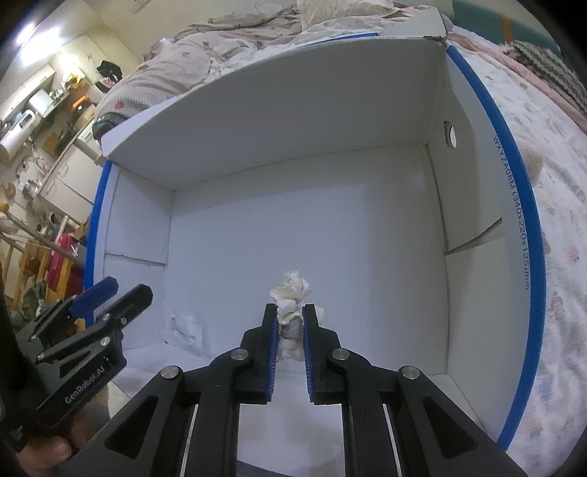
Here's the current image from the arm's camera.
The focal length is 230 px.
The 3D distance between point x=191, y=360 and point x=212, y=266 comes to 11.1 centimetres.
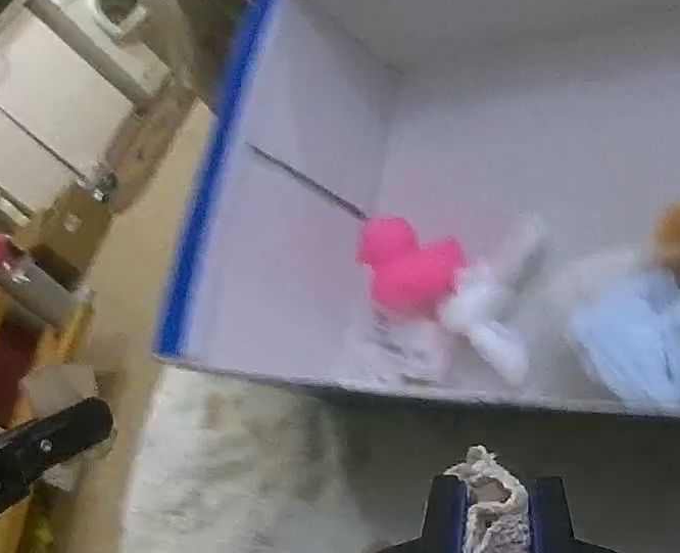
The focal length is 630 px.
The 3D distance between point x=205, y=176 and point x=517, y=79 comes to 18.0 centimetres.
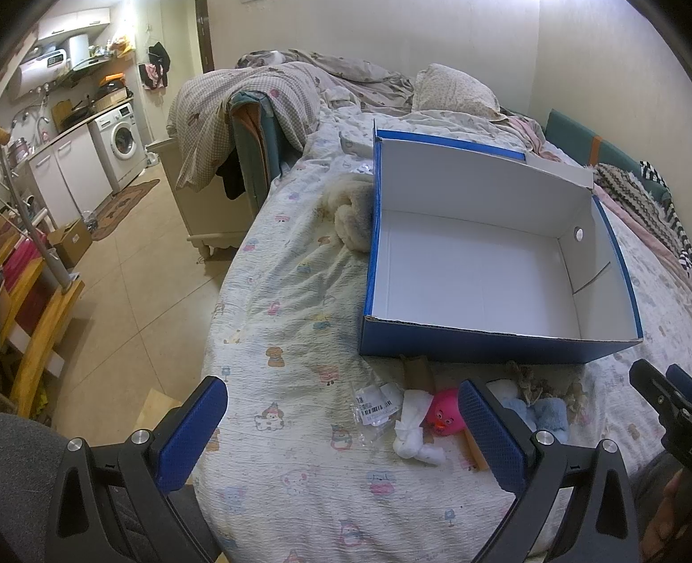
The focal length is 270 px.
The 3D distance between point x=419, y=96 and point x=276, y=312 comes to 119.8 centimetres.
